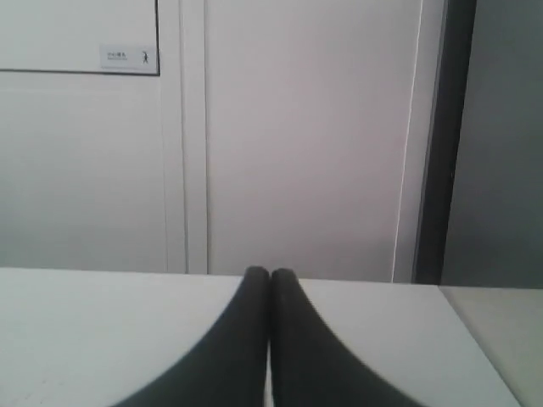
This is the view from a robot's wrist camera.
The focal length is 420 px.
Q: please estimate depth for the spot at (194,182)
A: 104.2 cm
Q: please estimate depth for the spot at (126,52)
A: 100.5 cm
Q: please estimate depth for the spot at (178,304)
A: 68.2 cm
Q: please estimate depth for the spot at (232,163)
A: 102.4 cm
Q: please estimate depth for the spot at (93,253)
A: 111.4 cm
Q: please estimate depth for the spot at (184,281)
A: 75.5 cm
